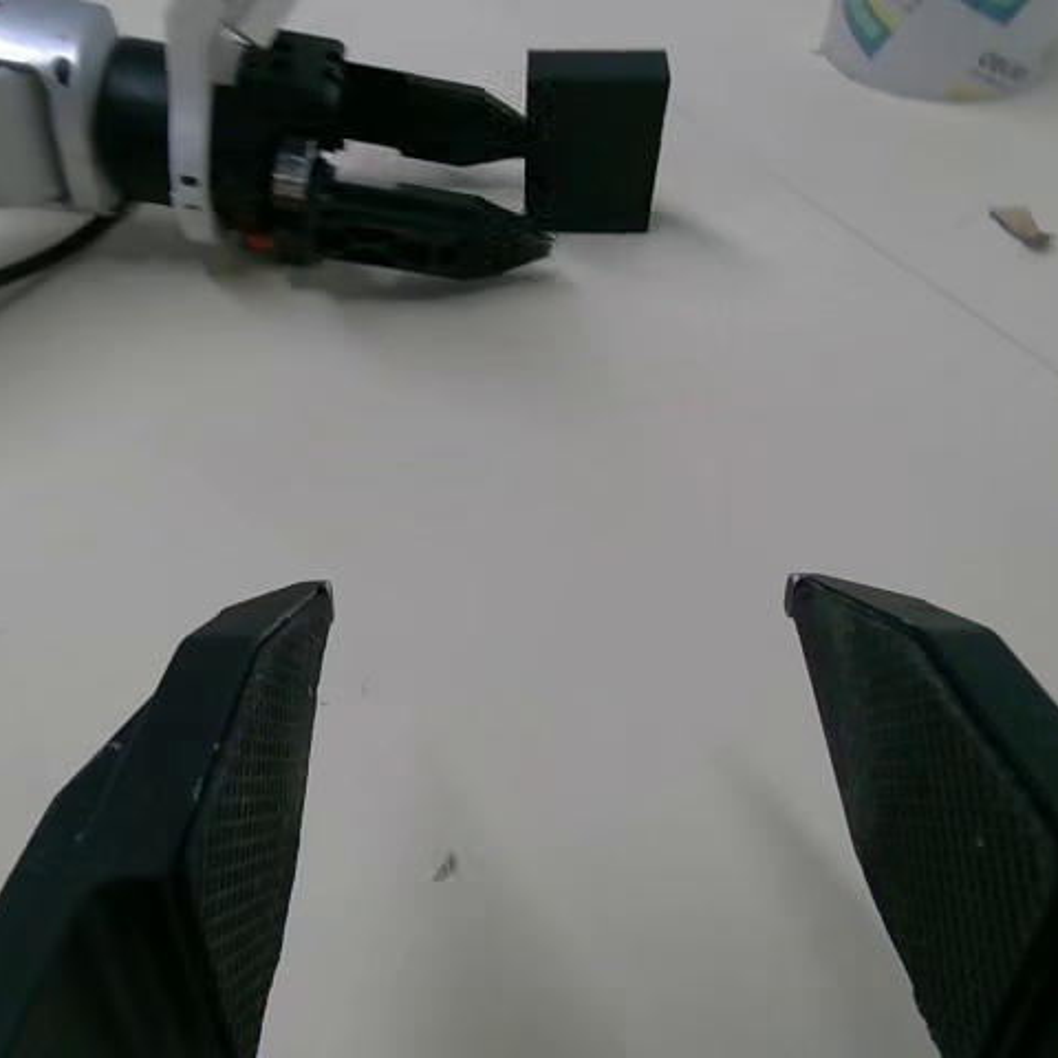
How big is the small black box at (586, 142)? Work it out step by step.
Physical span ≈ 4.2 cm
Opposite edges: (530, 142), (660, 142)
Span in the image = 660 - 530 = 130 px
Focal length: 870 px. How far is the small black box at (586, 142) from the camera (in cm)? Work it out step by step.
Distance = focal length · physical span / span in the image = 870 · 4.2 / 130 = 28.1 cm
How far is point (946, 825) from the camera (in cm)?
7.0
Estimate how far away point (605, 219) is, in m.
0.297
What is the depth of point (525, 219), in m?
0.270
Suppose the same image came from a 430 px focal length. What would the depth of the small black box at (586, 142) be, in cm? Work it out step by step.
Distance = focal length · physical span / span in the image = 430 · 4.2 / 130 = 13.9 cm
